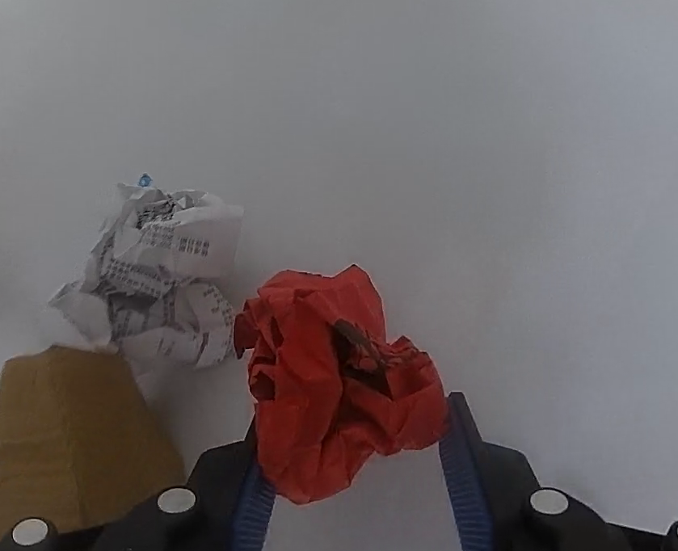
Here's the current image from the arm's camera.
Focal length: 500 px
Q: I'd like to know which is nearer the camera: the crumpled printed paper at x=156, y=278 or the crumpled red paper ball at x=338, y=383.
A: the crumpled red paper ball
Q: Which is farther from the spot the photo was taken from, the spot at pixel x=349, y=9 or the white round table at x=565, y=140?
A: the spot at pixel x=349, y=9
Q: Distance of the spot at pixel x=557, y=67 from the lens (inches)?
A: 7.4 in
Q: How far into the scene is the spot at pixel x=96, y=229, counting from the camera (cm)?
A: 21.5 cm
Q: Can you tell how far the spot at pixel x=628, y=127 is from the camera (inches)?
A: 6.7 in
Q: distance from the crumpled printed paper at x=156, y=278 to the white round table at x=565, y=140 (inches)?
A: 6.1 in
